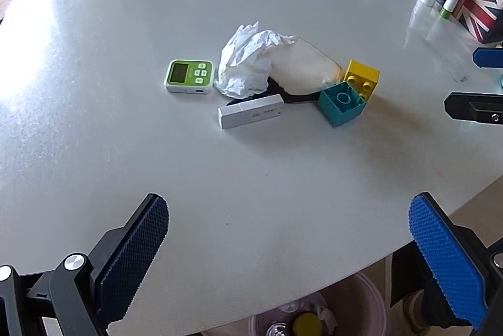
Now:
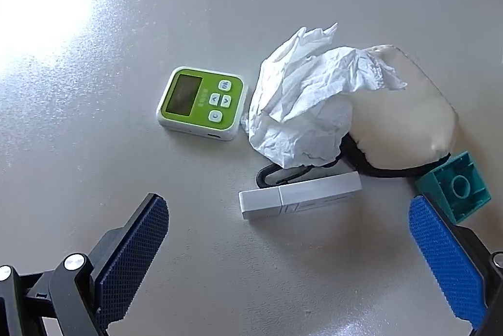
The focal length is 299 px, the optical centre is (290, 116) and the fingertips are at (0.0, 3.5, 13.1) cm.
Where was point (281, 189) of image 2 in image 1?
[240, 104]
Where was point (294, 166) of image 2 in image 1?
[245, 96]
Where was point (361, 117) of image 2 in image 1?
[278, 70]
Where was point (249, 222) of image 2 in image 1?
[226, 131]
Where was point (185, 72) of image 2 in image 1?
[178, 62]
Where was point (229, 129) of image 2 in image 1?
[207, 86]
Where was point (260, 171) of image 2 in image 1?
[227, 103]
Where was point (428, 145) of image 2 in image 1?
[320, 81]
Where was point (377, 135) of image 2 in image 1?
[288, 78]
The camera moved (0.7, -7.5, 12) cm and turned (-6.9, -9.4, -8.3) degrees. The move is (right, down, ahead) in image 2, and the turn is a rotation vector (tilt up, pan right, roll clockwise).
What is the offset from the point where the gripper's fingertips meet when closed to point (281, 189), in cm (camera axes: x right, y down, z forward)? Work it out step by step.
In image 1: (240, 104)
Lens distortion: small
Corrected for the turn = (240, 104) rotated by (6.9, 9.4, 8.3) degrees = (294, 64)
Parallax in y = 64 - 189 = -125 px
Pixels from centre = 64 - 116 = -52 px
Depth = (focal length * move down - pixels from centre * move ahead) / parallax = (299 * (-7.5) - (-52) * 12) / (-125) = (-2242.5 - (-624)) / (-125) = -1618.5 / (-125) = 12.9 cm
Right of the camera = (x - centre x) * depth / focal length = (281 - 290) * 12.9 / 299 = -0.4 cm
Down from the camera = (y - centre y) * depth / focal length = (189 - 116) * 12.9 / 299 = 3.1 cm
Offset = (right, down, depth) - fingertips = (-0.4, 3.1, 12.9) - (0.0, 3.5, 13.1) = (-0.4, -0.4, -0.2) cm
Is that point where the fingertips would close? yes
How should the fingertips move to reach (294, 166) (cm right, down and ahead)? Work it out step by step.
In image 1: (245, 96)
Lens distortion: small
Corrected for the turn = (245, 96) rotated by (6.9, 9.4, 8.3) degrees = (300, 57)
Parallax in y = 57 - 166 = -109 px
Pixels from centre = 57 - 116 = -59 px
Depth = (focal length * move down - pixels from centre * move ahead) / parallax = (299 * (-7.5) - (-59) * 12) / (-109) = (-2242.5 - (-708)) / (-109) = -1534.5 / (-109) = 14.1 cm
Right of the camera = (x - centre x) * depth / focal length = (294 - 290) * 14.1 / 299 = 0.2 cm
Down from the camera = (y - centre y) * depth / focal length = (166 - 116) * 14.1 / 299 = 2.4 cm
Offset = (right, down, depth) - fingertips = (0.2, 2.4, 14.1) - (0.0, 3.5, 13.1) = (0.2, -1.1, 1.0) cm
Is that point where the fingertips would close? maybe
